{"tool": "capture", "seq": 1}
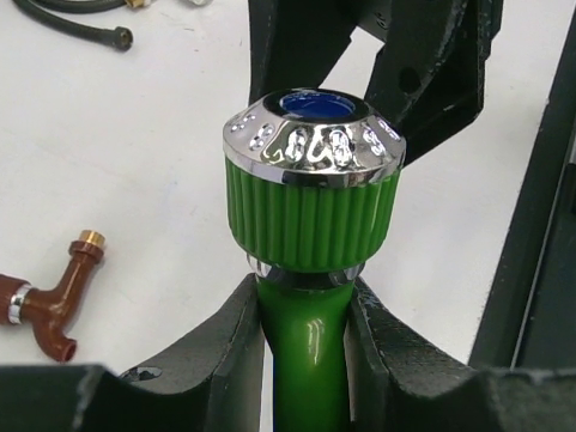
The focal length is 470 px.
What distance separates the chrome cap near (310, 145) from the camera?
9.2 cm.
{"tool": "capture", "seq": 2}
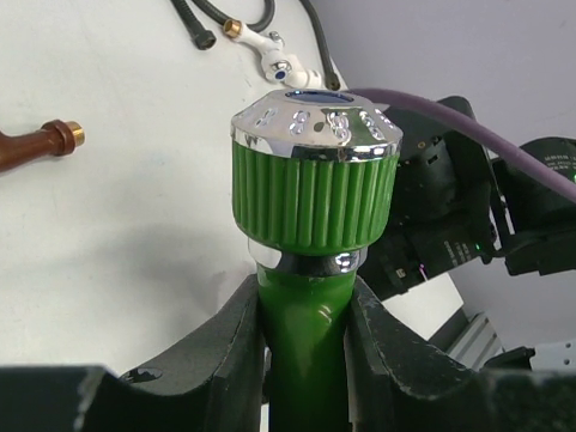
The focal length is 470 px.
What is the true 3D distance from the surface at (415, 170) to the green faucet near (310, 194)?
17.7 cm.
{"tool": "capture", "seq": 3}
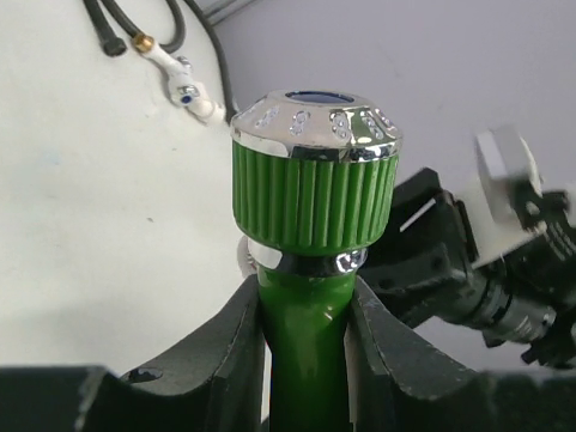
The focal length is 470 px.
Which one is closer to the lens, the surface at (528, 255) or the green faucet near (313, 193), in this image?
The green faucet near (313, 193).
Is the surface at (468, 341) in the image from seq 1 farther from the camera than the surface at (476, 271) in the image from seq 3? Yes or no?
Yes.
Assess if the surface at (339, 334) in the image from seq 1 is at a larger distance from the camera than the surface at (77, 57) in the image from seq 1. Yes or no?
No.
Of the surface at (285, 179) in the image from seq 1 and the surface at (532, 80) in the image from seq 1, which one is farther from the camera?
The surface at (532, 80) in the image from seq 1.
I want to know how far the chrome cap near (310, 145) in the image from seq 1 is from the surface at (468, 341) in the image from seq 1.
32.8 cm.
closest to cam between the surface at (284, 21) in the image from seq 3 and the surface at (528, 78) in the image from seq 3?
The surface at (528, 78) in the image from seq 3.
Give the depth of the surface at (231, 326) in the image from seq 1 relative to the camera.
9.9 cm.
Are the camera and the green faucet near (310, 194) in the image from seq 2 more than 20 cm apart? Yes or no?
No.
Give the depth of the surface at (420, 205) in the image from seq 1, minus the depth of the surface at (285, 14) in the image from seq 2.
-38.2 cm.
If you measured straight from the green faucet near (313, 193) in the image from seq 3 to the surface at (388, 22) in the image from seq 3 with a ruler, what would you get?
83.6 cm.
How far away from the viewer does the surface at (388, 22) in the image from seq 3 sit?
84.0 cm.
